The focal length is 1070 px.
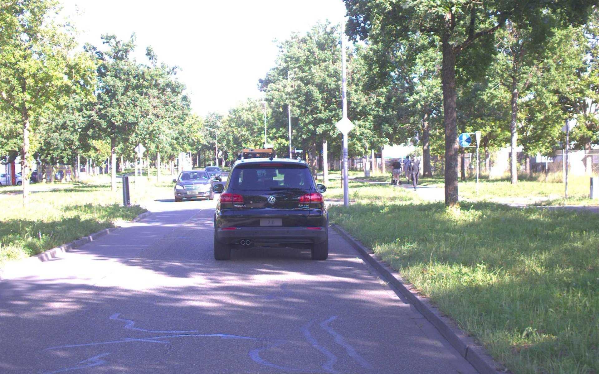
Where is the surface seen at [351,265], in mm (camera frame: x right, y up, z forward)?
(847, -1272, 16655)

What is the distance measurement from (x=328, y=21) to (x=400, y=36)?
1634 inches

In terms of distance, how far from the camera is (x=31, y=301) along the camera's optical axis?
1265 centimetres

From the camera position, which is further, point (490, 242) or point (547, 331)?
point (490, 242)

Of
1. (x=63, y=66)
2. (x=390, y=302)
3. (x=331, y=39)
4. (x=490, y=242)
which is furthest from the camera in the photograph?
(x=331, y=39)

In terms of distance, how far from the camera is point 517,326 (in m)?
8.59

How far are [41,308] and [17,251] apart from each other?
552 cm

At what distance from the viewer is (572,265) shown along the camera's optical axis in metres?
13.2

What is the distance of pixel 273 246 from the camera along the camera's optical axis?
1644 centimetres

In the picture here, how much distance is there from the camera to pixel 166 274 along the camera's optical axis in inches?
599

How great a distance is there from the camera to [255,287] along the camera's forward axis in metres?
13.5

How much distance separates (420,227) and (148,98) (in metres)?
40.7

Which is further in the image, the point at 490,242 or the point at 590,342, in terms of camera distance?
the point at 490,242

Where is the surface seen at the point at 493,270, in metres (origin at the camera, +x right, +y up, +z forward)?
(2.24, -1.00, 12.27)

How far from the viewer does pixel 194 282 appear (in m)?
14.2

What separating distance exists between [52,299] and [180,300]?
1.56m

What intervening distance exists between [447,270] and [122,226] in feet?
50.2

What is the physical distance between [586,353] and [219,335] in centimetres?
359

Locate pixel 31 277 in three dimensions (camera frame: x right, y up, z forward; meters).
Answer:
(-3.87, -1.37, 15.55)

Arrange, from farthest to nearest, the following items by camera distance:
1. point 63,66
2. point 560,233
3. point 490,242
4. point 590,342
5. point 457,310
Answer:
point 63,66, point 560,233, point 490,242, point 457,310, point 590,342

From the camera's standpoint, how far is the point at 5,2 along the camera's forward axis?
27203 millimetres

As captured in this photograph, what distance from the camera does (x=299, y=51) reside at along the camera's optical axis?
2596 inches

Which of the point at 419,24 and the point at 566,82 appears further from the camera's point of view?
the point at 566,82
